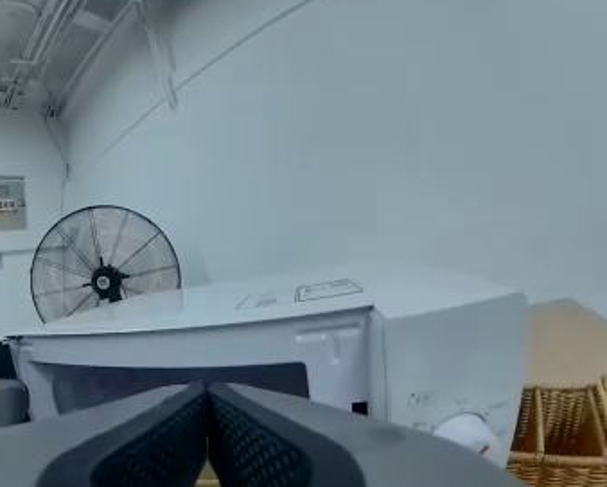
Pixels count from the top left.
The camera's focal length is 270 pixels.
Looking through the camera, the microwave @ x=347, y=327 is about 17 centimeters away.
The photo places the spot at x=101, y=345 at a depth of 17 centimeters.
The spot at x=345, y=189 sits 118 centimeters from the camera.
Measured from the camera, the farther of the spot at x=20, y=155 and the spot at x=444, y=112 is the spot at x=20, y=155.
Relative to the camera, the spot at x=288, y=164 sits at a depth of 127 centimeters.
